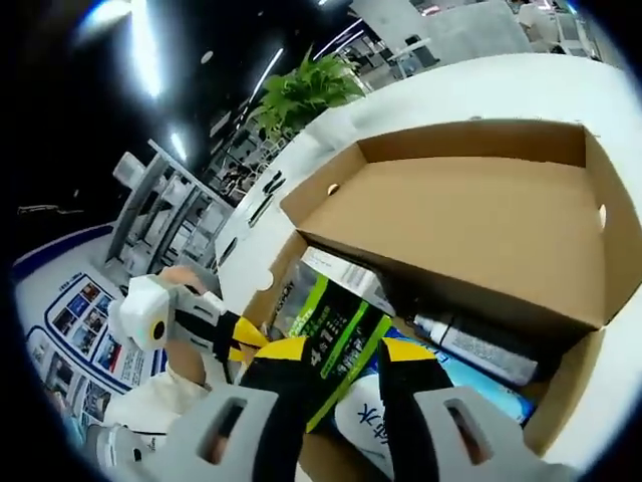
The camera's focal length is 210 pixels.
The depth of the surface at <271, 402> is 5.3 cm.
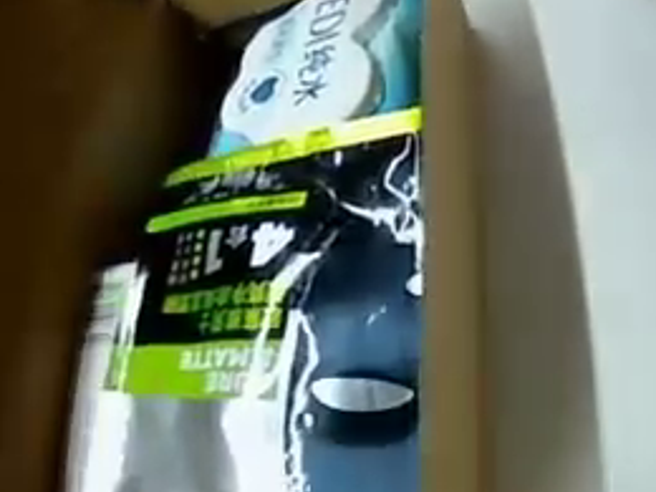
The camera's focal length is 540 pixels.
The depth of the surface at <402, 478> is 12.2 cm.
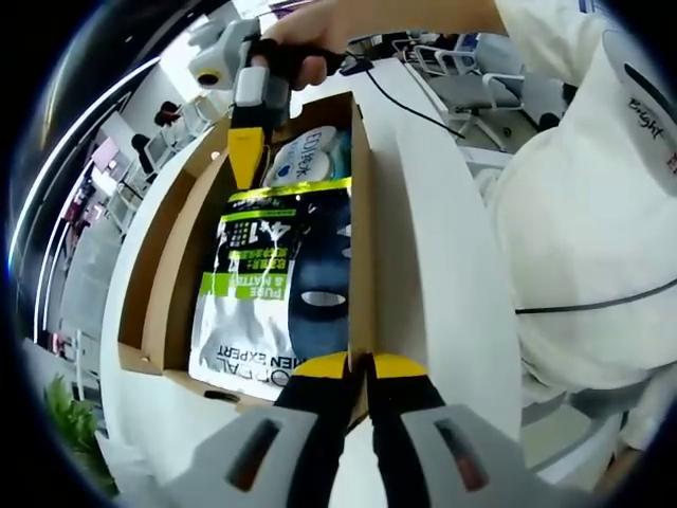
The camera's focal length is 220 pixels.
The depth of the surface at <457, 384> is 13.9 cm.
